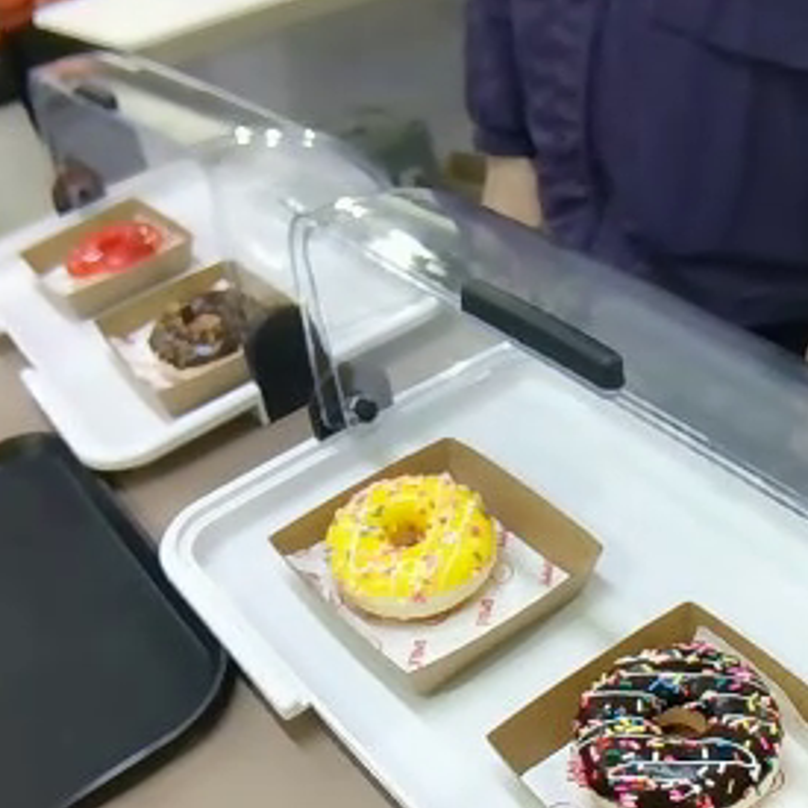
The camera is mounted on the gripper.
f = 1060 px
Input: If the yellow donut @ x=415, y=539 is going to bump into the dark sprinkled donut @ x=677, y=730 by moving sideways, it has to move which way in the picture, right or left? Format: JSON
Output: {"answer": "right"}
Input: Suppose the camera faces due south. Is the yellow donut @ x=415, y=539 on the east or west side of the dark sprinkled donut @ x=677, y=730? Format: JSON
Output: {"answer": "east"}
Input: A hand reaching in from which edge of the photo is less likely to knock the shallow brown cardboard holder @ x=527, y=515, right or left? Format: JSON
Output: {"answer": "left"}
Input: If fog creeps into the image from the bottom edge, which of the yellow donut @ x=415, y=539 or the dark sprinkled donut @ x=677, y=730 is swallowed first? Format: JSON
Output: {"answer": "the dark sprinkled donut"}
